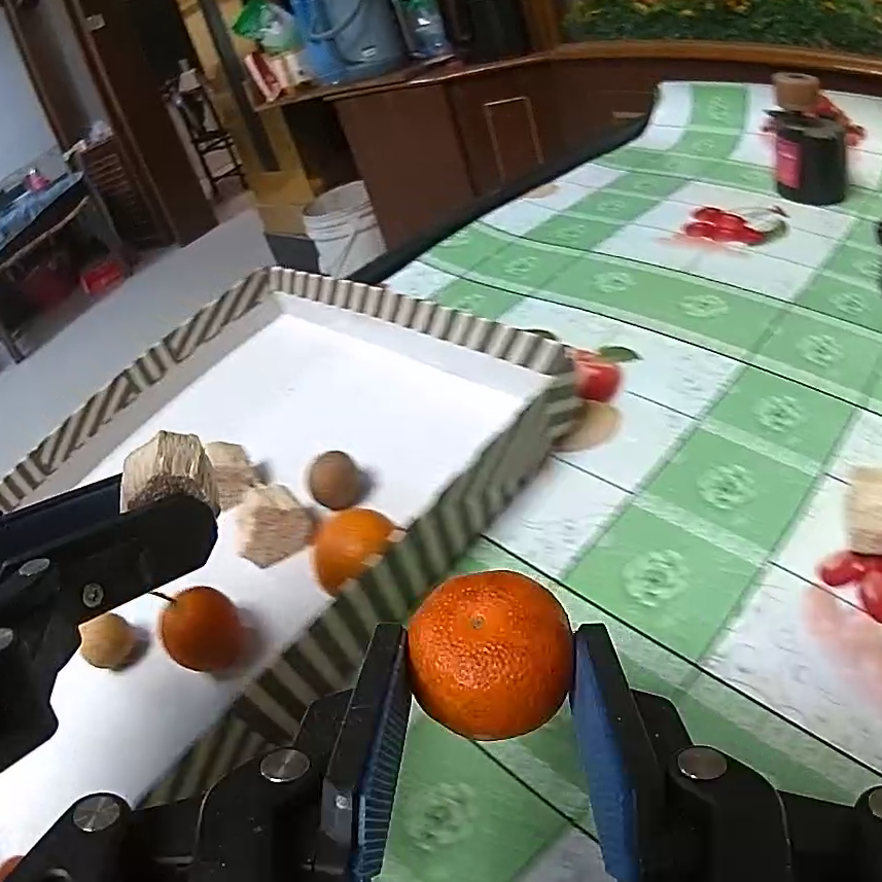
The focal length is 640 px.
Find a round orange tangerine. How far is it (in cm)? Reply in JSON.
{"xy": [490, 654], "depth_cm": 10.6}
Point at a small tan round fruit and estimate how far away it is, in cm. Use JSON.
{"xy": [105, 639], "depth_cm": 21.4}
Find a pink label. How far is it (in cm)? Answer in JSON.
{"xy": [787, 161], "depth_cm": 36.1}
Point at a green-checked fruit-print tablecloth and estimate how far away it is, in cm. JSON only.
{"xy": [732, 411], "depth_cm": 25.1}
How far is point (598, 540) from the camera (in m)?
0.223
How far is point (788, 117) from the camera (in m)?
0.353
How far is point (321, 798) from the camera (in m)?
0.074
